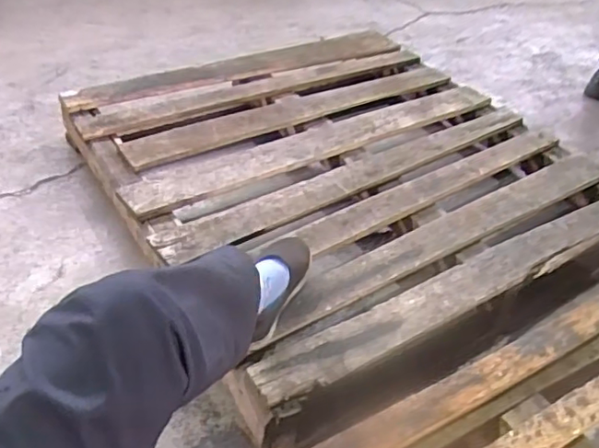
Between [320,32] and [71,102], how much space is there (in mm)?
1035

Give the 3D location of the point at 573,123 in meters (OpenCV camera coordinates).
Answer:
(0.749, -0.274, 1.649)

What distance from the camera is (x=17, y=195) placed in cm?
128.2

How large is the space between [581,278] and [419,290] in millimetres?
426

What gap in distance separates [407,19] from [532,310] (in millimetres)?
1334

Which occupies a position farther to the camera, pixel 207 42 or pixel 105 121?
pixel 207 42

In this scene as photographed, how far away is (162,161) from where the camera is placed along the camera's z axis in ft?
4.107

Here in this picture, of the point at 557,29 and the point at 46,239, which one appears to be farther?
the point at 557,29

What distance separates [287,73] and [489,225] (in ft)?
2.350

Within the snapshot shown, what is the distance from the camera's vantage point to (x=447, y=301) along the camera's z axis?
0.943 metres

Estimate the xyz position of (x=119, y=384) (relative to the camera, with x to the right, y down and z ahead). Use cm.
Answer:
(-13.2, 11.8, 42.7)

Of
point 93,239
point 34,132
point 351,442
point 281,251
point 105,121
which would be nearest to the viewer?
point 351,442

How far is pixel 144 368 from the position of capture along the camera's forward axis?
17.22 inches

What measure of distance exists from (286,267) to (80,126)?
755mm

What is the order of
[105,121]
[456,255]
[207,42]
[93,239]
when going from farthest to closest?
1. [207,42]
2. [105,121]
3. [93,239]
4. [456,255]

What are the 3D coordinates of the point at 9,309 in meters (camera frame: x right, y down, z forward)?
(-0.516, 0.152, 1.034)

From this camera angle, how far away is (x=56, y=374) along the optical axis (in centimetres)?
42.0

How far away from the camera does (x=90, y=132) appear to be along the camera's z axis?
134.0 cm

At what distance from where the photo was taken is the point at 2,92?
1.661m

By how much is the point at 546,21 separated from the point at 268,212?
4.980ft

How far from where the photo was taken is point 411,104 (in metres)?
1.410

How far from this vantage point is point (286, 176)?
1.252 meters

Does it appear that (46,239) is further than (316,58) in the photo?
No
